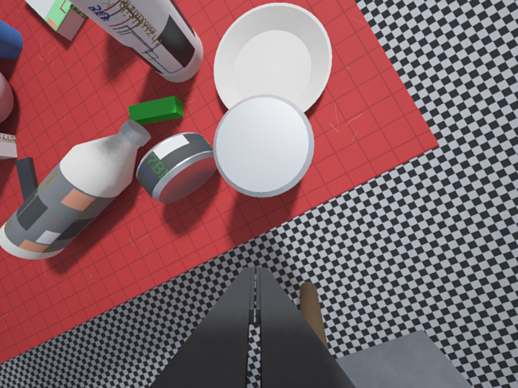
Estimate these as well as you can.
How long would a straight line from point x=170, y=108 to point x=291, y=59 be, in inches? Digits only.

6.3

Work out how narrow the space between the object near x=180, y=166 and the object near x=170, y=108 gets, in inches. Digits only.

2.0

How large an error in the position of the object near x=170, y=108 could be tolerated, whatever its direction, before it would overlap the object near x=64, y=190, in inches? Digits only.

0.5

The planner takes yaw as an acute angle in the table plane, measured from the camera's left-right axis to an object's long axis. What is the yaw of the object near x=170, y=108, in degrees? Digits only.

7

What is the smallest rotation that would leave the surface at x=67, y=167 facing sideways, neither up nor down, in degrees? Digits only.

84

